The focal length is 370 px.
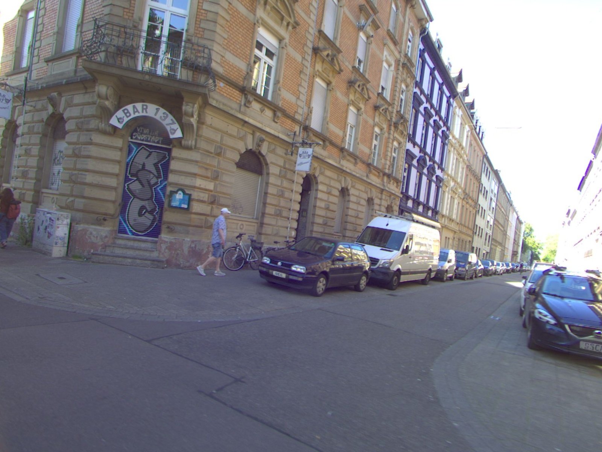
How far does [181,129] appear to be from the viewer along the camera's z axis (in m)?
10.3

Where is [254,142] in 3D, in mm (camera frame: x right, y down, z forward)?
(-1493, -2582, 12150)

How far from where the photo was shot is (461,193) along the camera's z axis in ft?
129

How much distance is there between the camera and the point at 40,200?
38.7ft

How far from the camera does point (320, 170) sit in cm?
1584

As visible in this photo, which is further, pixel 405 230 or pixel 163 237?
pixel 405 230

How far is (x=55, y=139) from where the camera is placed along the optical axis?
1175 cm

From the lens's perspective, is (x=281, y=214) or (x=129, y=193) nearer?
(x=129, y=193)

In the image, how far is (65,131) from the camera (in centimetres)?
1074

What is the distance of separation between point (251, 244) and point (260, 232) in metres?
0.54

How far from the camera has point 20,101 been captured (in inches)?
512

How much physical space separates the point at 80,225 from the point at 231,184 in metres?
4.10

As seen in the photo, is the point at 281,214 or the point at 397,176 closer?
the point at 281,214

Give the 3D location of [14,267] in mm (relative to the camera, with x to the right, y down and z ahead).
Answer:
(-6015, 855, 8141)

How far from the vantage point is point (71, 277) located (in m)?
7.95

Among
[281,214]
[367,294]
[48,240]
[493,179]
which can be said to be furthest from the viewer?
[493,179]

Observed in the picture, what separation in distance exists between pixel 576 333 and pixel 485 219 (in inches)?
2182

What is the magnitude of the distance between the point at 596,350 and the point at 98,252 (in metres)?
10.9

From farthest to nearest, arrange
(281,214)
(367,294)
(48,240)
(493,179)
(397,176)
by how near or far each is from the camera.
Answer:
(493,179) → (397,176) → (281,214) → (367,294) → (48,240)

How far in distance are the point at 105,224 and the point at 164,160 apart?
227cm

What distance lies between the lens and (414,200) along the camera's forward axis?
26.1m

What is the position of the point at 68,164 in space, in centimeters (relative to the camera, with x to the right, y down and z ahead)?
(-631, -162, 1052)

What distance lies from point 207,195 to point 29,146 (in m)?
6.17
